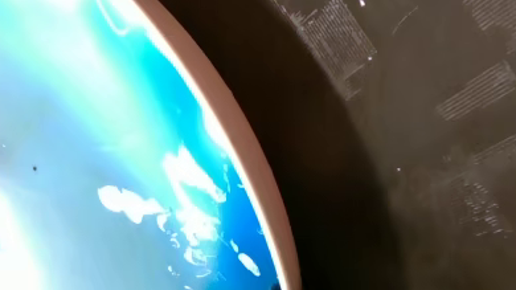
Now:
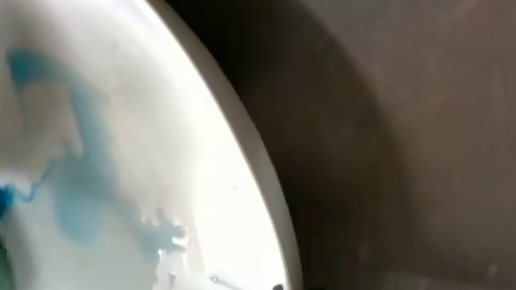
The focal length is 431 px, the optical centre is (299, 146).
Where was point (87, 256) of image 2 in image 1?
out of view
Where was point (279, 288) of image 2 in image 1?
on the gripper
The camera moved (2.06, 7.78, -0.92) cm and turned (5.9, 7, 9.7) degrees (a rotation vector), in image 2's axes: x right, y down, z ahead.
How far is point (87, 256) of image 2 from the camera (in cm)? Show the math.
Match in image 1: out of view, so can't triangulate
Depth ~ 12.7 cm
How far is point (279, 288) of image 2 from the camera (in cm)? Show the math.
Match in image 1: it moves with the camera, so can't triangulate
Depth ~ 8.8 cm
